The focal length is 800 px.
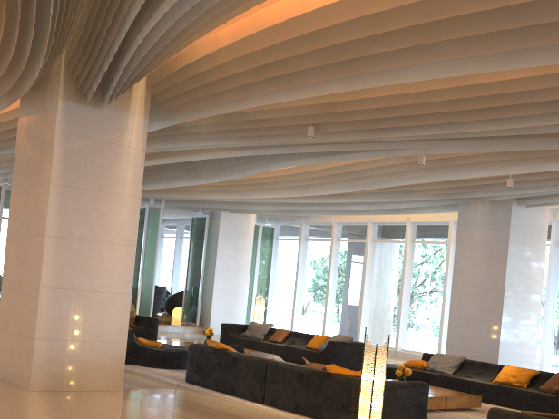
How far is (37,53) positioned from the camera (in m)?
8.73

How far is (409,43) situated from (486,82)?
6.01 feet

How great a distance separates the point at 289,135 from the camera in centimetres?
1104

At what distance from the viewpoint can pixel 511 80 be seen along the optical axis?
8.53 m

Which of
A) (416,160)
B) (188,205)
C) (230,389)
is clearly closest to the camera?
(230,389)

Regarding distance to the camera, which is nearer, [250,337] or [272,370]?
[272,370]

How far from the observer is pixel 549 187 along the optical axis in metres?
13.4

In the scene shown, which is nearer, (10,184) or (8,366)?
(8,366)

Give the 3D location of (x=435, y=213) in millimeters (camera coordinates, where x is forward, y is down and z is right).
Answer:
(20043, 113, 3831)

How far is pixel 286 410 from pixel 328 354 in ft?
18.8

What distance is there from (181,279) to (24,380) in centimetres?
1940

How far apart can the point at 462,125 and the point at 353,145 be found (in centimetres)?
210

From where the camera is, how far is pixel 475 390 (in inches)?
500

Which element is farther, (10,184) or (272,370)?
(10,184)

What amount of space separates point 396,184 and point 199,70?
614cm

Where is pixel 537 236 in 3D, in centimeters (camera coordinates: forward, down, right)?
(1601, 54, 507)

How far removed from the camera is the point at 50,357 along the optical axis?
9.55 m

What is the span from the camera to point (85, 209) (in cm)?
989

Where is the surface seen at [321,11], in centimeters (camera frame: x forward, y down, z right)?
(730, -175, 37)

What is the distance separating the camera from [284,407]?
972 cm

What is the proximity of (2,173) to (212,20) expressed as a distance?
13562 millimetres

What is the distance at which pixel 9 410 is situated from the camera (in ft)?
26.4

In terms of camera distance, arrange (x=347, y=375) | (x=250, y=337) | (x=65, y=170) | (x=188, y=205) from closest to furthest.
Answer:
(x=347, y=375), (x=65, y=170), (x=250, y=337), (x=188, y=205)
